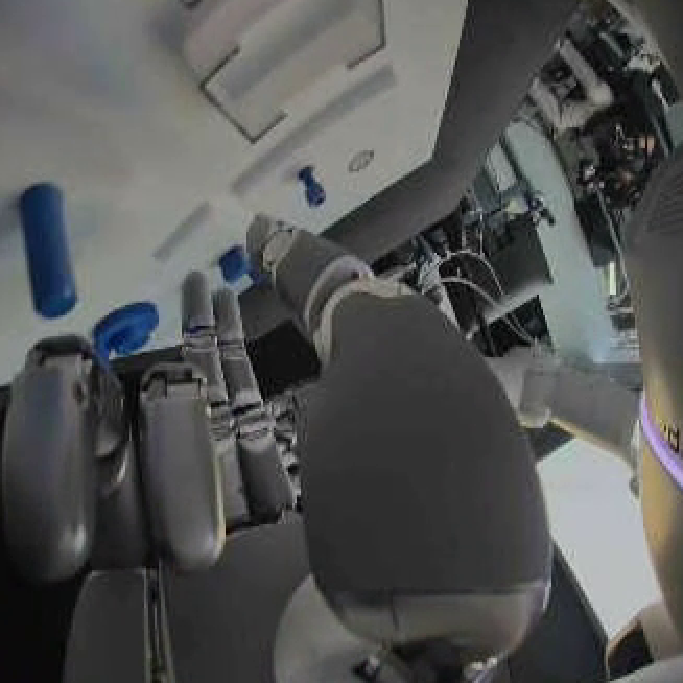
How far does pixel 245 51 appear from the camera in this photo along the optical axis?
7.1 centimetres

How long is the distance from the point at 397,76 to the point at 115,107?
0.490ft

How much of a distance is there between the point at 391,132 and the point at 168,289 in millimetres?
211

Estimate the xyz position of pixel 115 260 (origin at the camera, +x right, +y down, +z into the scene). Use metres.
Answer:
(-0.136, -0.042, 0.134)

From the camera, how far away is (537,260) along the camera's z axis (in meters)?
1.35

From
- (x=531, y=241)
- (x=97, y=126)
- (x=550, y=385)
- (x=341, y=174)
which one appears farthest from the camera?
(x=531, y=241)

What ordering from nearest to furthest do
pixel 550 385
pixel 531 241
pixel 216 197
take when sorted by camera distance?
pixel 216 197 < pixel 550 385 < pixel 531 241

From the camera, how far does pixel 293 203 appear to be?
0.21 meters

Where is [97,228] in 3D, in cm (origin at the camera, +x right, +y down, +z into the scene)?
(-12.2, -4.8, 10.3)

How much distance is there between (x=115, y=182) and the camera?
9.2 centimetres

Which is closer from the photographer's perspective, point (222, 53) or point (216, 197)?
point (222, 53)

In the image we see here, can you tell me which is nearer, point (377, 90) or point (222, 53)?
point (222, 53)

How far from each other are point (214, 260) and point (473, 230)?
1.41 m

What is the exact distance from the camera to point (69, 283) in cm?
6.1

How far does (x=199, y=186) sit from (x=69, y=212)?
0.07 metres

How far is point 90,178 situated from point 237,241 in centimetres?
12.8

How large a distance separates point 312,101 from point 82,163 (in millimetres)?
110

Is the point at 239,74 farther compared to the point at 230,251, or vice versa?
the point at 230,251

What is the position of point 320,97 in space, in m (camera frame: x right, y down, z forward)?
(-0.008, -0.102, 0.126)

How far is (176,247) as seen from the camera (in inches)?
6.66

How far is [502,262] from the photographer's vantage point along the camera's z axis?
1.38m

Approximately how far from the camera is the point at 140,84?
0.217 feet

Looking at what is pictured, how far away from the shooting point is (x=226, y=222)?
18.0 cm
